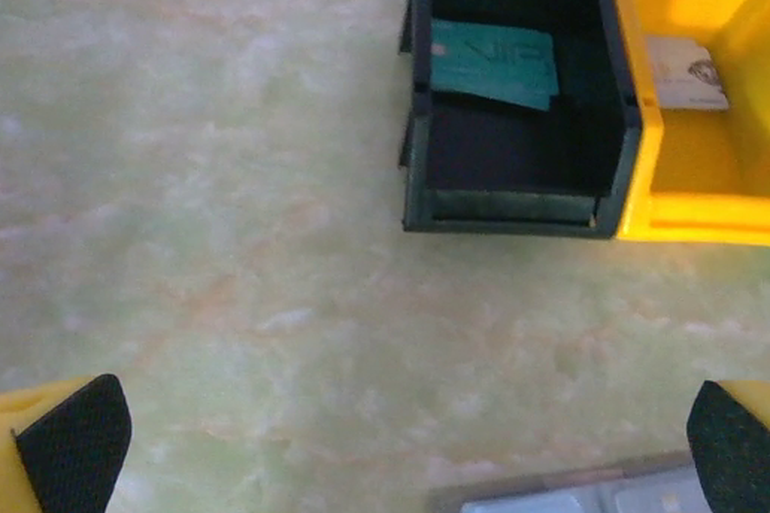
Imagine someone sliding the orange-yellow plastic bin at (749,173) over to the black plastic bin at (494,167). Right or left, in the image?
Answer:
Left.
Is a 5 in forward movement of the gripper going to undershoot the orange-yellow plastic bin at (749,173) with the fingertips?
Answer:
Yes.
